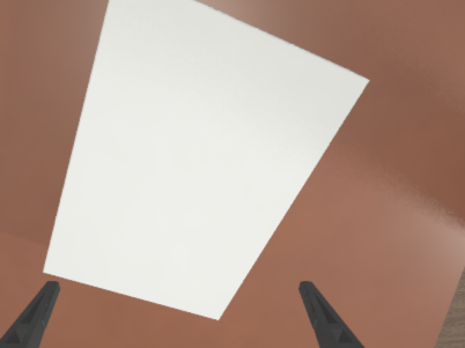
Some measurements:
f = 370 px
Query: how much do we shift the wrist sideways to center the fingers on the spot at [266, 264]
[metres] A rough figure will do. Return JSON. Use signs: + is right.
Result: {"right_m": 0.07}
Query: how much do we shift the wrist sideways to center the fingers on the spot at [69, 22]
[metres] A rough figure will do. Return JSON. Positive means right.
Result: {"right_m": -0.06}
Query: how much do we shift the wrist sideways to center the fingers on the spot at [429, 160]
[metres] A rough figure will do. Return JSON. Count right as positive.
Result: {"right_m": 0.18}
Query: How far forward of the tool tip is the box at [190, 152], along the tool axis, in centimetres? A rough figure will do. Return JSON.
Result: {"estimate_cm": 10}
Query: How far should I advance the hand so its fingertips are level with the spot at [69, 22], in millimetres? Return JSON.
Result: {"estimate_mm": 133}
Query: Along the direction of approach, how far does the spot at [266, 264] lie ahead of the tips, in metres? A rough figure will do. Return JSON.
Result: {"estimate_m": 0.13}
